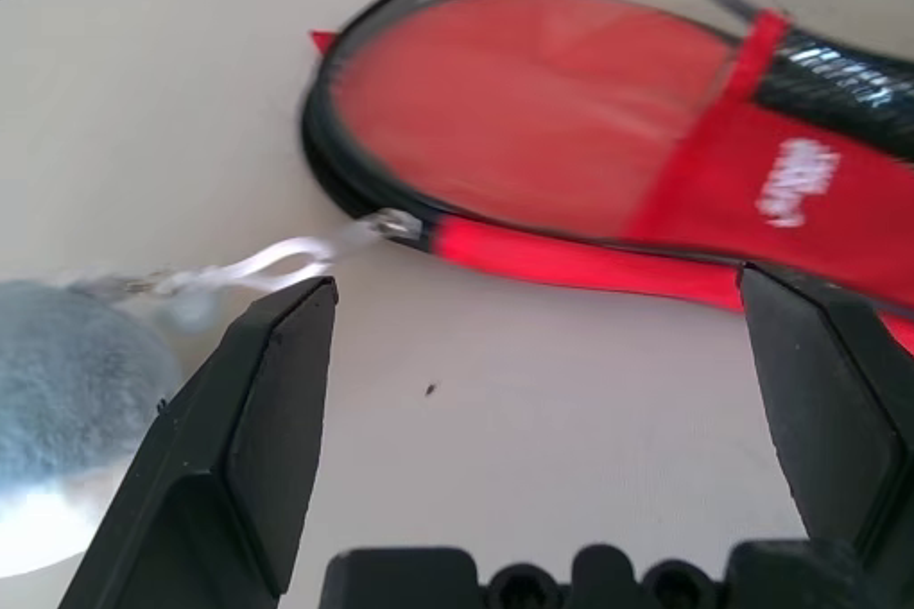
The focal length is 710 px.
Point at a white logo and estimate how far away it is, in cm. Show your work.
Location: (805, 165)
Edge pixels: (771, 173), (820, 194)
Span in the image = √((820 - 771)² + (194 - 173)²) = 53 px
Real span ≈ 1.7 cm
Depth = focal length · real span / span in the image = 710 · 1.7 / 53 = 22.8 cm
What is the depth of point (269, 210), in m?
0.26
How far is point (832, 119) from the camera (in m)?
0.26
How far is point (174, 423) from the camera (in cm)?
8.2
